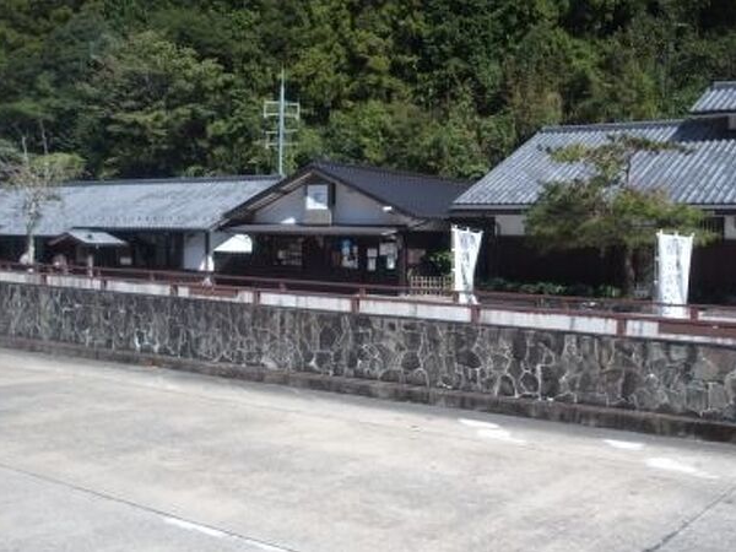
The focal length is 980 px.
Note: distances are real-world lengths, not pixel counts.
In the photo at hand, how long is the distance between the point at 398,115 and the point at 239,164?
10.1 m

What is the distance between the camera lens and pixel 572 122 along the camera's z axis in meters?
45.4

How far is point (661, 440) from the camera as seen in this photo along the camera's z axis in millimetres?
11482

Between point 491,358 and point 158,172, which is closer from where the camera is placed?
point 491,358

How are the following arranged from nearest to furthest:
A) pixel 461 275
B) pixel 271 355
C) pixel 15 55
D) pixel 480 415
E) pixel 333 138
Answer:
pixel 480 415, pixel 271 355, pixel 461 275, pixel 333 138, pixel 15 55

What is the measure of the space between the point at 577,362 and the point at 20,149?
201ft

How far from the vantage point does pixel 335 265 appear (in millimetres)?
33041

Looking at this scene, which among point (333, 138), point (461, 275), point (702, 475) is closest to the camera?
point (702, 475)

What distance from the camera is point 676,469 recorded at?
988cm

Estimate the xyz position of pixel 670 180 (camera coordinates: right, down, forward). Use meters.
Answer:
(8.17, -2.57, 26.28)

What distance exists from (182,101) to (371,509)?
52.6 m

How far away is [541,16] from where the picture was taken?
55645mm

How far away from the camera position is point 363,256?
32.2 meters

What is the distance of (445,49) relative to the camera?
57.2 metres

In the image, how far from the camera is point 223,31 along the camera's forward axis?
6323cm

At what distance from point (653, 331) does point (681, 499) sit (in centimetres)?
445

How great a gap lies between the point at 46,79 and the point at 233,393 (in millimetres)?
61474

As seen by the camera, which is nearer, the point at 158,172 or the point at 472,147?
the point at 472,147

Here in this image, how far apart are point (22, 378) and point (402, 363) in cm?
651

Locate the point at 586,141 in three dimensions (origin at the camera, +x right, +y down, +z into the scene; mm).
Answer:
(6714, -4118, 29856)

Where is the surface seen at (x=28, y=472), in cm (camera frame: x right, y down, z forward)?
(-320, 186, 922)

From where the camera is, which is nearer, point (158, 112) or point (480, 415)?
point (480, 415)

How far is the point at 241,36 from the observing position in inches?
2493
